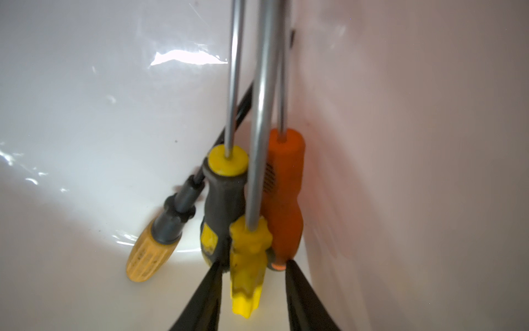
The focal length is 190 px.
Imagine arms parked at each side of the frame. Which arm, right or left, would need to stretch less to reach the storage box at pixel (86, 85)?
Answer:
left
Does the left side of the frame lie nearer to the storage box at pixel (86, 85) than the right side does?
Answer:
yes
